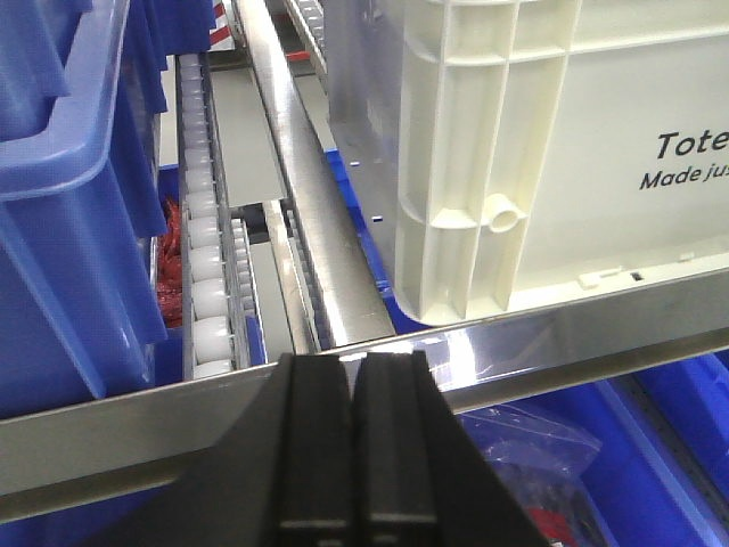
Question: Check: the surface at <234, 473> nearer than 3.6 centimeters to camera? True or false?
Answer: false

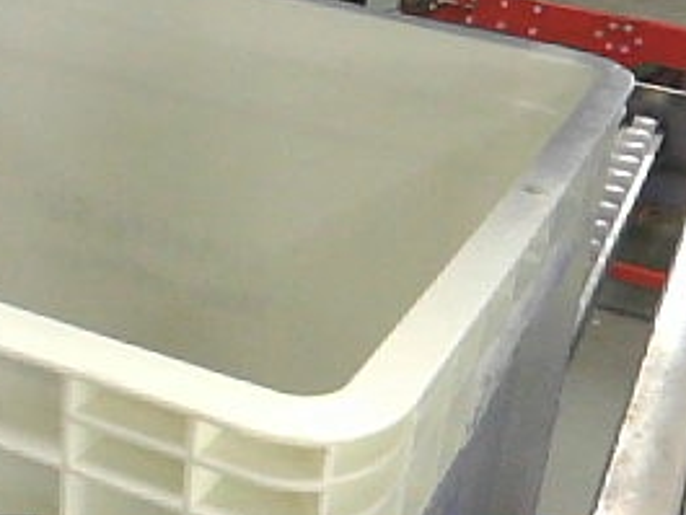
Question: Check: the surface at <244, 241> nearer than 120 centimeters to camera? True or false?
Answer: true

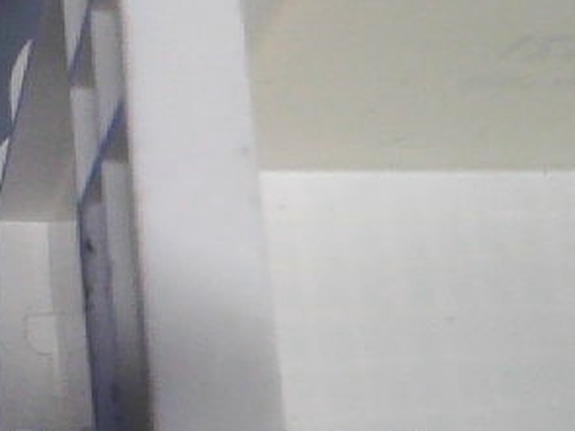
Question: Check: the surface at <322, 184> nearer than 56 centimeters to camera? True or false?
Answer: true

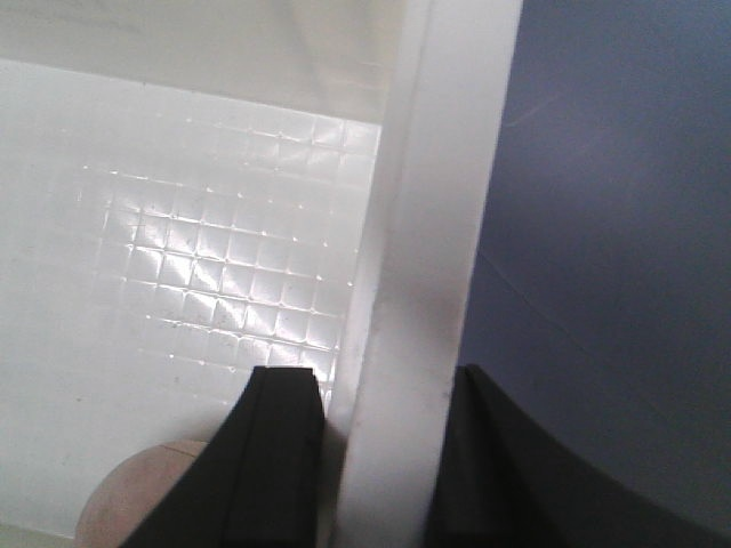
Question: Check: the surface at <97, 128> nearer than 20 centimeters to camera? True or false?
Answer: false

